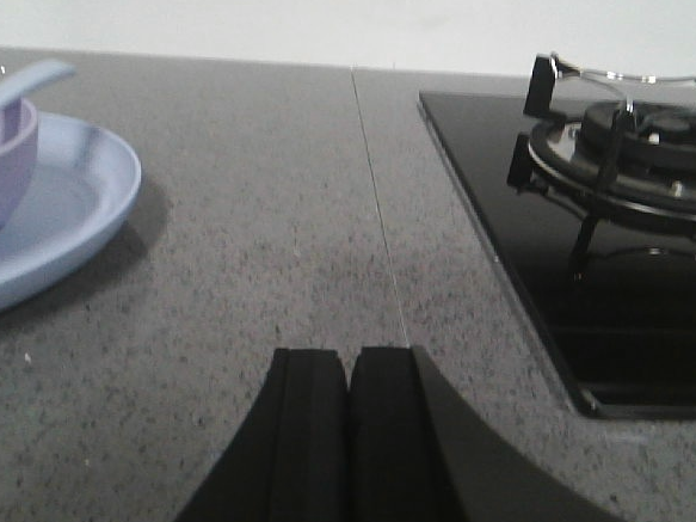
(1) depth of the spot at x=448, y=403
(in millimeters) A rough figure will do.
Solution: 92
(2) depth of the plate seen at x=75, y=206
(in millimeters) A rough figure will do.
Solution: 308
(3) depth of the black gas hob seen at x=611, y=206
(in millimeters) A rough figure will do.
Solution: 364
